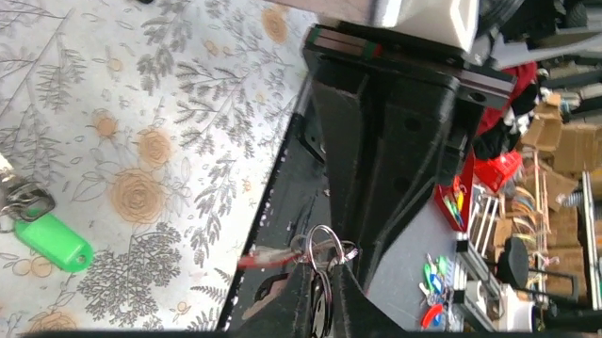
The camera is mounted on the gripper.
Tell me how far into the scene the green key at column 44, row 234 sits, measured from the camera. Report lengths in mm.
243 millimetres
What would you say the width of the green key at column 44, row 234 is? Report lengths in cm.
2.2 centimetres
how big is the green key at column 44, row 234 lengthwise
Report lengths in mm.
43 millimetres
